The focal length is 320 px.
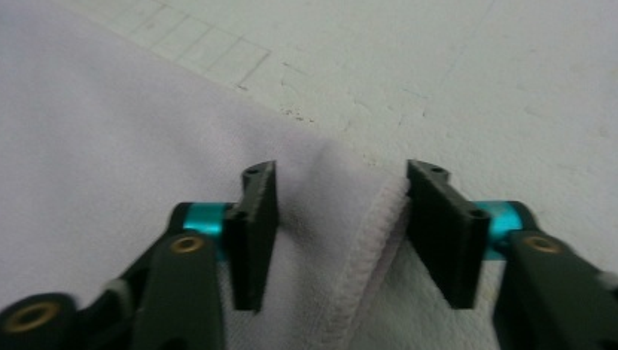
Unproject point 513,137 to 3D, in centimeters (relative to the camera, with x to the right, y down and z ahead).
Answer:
(7.4, -1.4, 11.8)

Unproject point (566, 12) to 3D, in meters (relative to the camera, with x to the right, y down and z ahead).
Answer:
(0.114, -0.072, 0.142)

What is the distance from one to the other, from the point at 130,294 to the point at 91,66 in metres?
0.147

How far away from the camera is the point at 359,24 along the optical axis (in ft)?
0.506

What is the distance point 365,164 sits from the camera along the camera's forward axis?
0.099 metres

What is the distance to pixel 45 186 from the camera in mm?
121

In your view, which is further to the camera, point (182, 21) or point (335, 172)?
point (182, 21)

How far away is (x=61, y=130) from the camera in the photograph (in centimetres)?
13.7

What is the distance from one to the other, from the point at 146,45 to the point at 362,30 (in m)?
0.110

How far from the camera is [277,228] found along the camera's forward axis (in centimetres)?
9.4

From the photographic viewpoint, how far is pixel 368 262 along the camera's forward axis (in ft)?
0.263

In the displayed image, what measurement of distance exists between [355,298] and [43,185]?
0.402 ft

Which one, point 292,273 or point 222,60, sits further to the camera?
point 222,60

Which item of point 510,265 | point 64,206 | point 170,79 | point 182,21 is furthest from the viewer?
point 182,21

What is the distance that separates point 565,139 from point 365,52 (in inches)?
3.31

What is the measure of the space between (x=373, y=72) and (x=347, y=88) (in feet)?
0.046

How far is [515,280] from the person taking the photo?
0.199 ft

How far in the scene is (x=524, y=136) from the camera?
0.117 meters

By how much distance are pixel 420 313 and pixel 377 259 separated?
0.028 meters

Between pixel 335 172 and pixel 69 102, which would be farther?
pixel 69 102

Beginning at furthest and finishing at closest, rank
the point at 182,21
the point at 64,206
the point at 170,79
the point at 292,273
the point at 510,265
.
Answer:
the point at 182,21 → the point at 170,79 → the point at 64,206 → the point at 292,273 → the point at 510,265

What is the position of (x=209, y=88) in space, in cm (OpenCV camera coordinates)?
(-4.1, -3.6, 13.3)

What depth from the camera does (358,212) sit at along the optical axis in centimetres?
8.6
